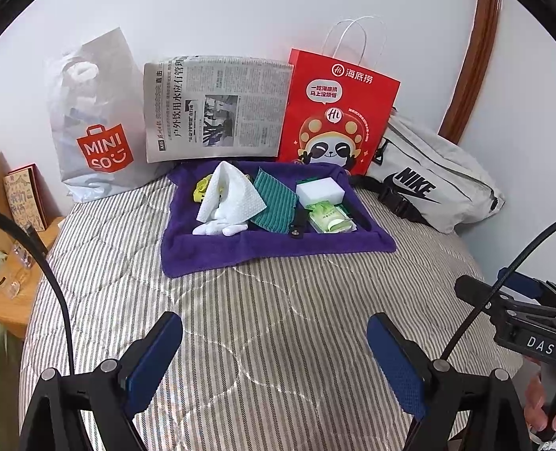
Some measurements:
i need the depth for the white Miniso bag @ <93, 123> 10.5 inches.
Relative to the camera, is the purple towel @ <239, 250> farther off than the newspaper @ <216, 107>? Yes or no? No.
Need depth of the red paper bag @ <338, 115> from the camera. 18.0 inches.
